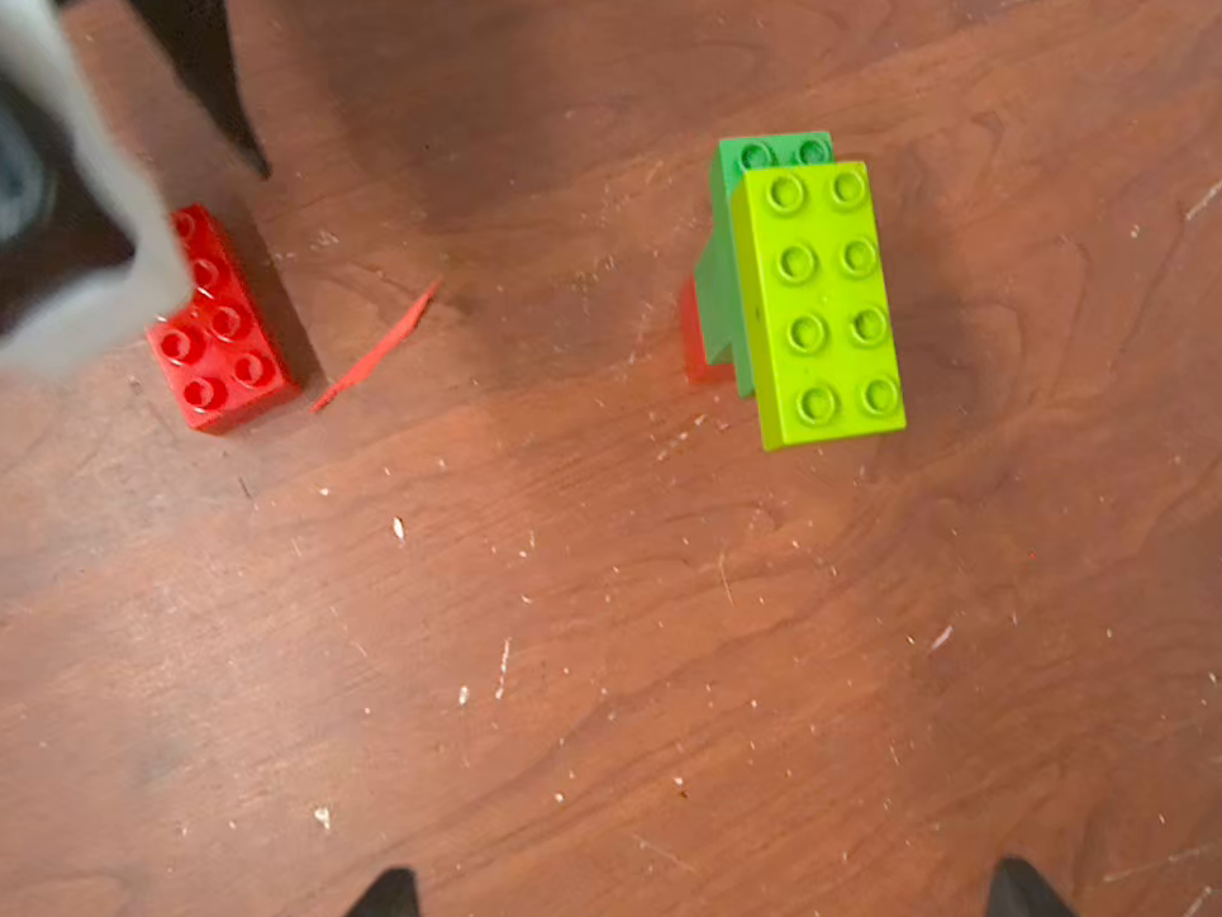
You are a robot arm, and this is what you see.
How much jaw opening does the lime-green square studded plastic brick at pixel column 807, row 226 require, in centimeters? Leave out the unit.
3.5
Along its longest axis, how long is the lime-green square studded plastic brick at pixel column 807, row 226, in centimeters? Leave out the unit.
6.2
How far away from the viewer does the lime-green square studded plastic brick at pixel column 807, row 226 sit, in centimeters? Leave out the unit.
20.8
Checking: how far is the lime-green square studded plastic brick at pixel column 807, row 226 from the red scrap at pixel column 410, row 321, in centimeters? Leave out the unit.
15.8
